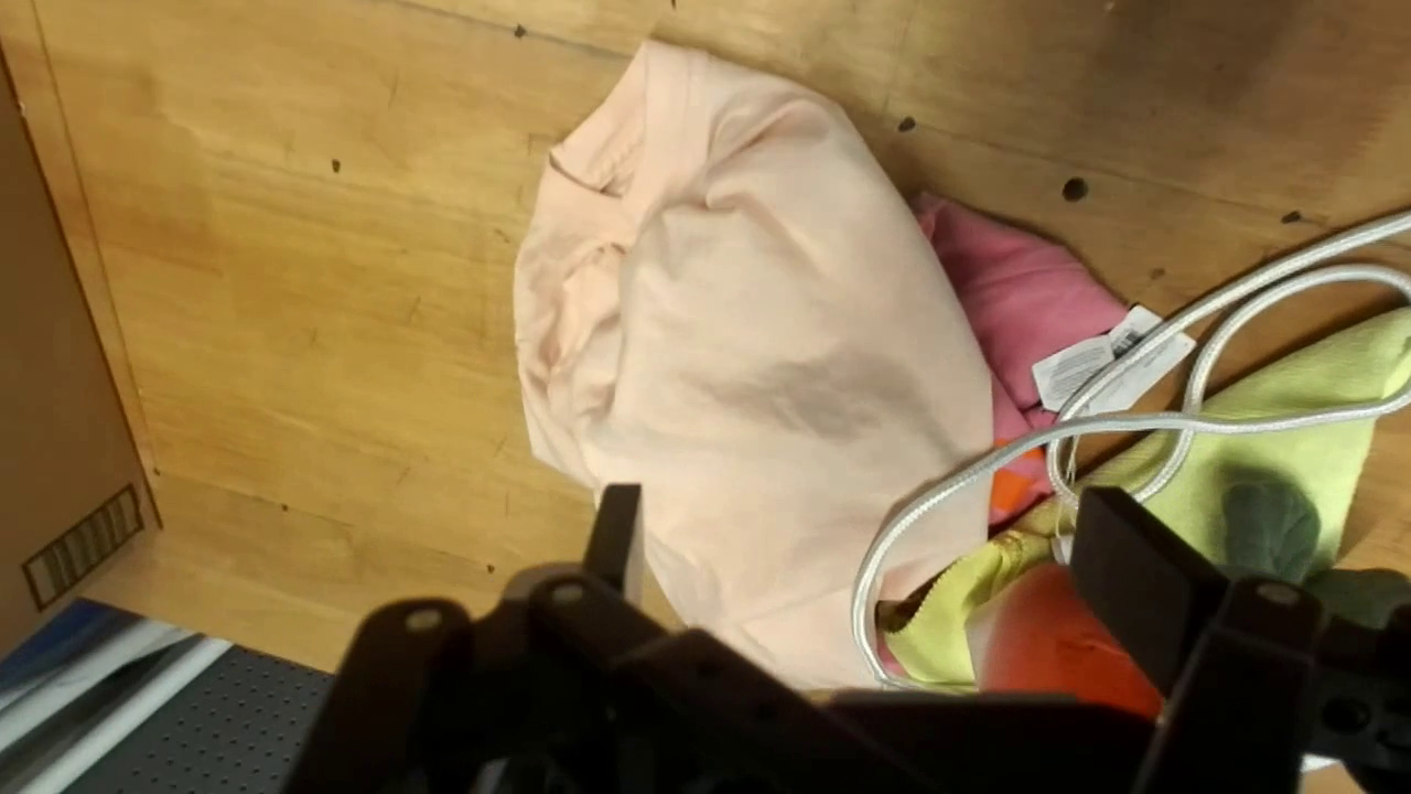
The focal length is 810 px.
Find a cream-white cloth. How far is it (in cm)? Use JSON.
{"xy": [756, 376], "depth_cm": 30.9}
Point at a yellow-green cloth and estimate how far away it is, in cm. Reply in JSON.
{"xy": [1349, 367], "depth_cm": 30.2}
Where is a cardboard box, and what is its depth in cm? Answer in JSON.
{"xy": [75, 497], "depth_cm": 46.2}
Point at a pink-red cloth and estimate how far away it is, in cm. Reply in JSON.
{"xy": [1036, 304], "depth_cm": 32.4}
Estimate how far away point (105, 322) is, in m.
0.454
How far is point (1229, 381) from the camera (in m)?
0.338
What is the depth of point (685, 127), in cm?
30.8
